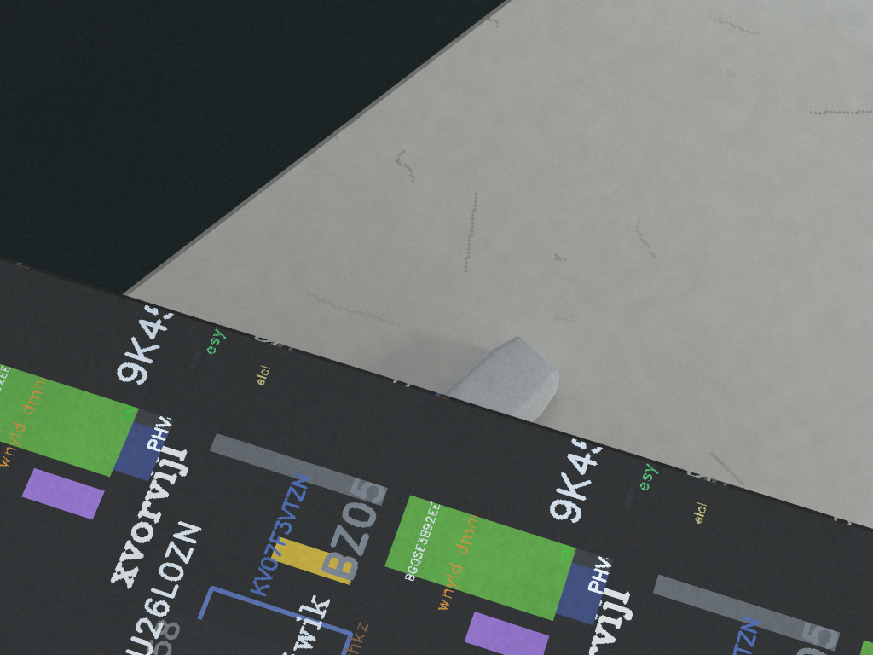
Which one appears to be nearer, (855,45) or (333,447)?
(333,447)

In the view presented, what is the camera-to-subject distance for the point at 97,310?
0.855ft

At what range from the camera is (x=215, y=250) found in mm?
448

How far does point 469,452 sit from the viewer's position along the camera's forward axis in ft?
0.830

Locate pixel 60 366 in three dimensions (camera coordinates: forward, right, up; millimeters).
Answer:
(257, -49, -5)

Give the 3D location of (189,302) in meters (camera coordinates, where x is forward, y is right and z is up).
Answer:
(0.443, -0.055, 0.006)

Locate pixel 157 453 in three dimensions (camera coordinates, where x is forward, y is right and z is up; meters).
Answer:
(0.253, -0.036, -0.016)

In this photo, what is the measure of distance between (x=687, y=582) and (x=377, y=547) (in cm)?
3.9

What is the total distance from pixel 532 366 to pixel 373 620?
183mm

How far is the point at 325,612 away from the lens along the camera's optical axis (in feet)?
0.801

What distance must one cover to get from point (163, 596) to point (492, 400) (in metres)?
0.181

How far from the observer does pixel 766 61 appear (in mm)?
470

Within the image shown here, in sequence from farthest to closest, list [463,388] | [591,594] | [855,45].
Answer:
[855,45]
[463,388]
[591,594]

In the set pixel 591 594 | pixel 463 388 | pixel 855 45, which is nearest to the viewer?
pixel 591 594

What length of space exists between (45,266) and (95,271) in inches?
1.63

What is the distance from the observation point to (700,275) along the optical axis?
0.447 meters

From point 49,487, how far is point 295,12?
0.650 meters

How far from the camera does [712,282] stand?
446 millimetres

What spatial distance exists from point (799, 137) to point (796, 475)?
8.4cm

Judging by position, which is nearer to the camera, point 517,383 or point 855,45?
point 517,383

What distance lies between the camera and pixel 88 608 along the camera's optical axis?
9.61 inches

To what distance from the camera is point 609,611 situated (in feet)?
0.802

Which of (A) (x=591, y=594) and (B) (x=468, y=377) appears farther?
(B) (x=468, y=377)
